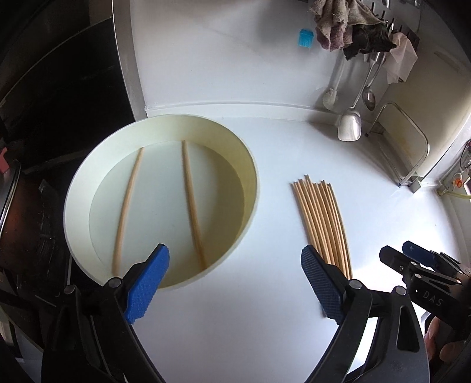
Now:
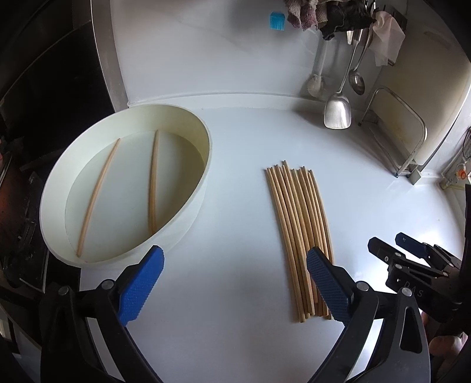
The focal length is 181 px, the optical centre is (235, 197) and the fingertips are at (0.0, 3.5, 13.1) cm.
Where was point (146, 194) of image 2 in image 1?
[186, 210]
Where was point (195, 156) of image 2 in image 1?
[229, 170]
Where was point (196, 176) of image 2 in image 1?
[236, 192]
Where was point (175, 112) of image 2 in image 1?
[205, 124]
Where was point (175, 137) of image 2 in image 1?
[203, 149]
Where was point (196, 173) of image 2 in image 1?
[235, 190]
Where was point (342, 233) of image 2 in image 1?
[360, 244]
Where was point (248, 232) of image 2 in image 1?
[283, 245]
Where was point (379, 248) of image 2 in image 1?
[393, 257]
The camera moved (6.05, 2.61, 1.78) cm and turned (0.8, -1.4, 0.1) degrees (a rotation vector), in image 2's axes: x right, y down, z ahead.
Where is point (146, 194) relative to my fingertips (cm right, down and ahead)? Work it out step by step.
Same point in image 1: (186, 210)
Lens distortion: too large to triangulate
Estimated depth ≈ 23.2 cm
Right of the camera ≈ -12.4 cm
Down from the camera ≈ -0.5 cm
Offset = (right, down, depth) - fingertips = (-12.4, -0.5, 23.2) - (0.0, 3.5, 13.1) = (-12.4, -4.0, 10.1) cm
Between the fingers? no
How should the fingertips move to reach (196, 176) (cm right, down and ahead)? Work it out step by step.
Same point in image 1: (236, 192)
Lens distortion: small
Without the rotation = (236, 192) rotated by (-0.8, 1.4, -0.1) degrees = (240, 195)
Parallax in x = 240 - 196 = 44 px
Pixels from centre = 240 - 235 = 5 px
Depth = (focal length · move right - pixels from centre · move ahead) / parallax = (181 · 6.05 - 5 · 1.78) / 44 = (1095.05 - 8.9) / 44 = 1086.15 / 44 = 24.7 cm
Right of the camera ≈ -5.5 cm
Down from the camera ≈ -3.0 cm
Offset = (right, down, depth) - fingertips = (-5.5, -3.0, 24.7) - (0.0, 3.5, 13.1) = (-5.5, -6.5, 11.6) cm
Between the fingers? no
